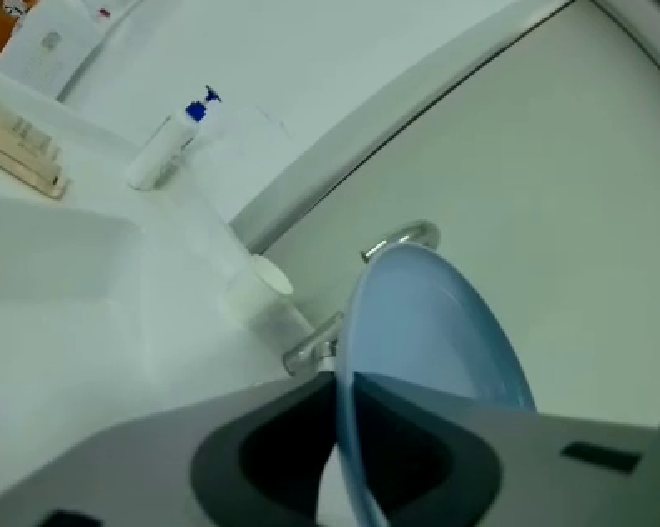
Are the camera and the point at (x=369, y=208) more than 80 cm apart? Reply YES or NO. NO
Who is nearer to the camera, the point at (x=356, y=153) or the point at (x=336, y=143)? I'd say the point at (x=336, y=143).
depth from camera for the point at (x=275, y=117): Its depth is about 42 cm.
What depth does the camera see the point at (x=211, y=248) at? Roughly 38 cm from the viewpoint.
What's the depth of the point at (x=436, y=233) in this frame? About 23 cm from the camera.
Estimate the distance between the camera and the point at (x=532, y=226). I'd say 48 cm.
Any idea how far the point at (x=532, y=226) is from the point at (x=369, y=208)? I get 39 cm.
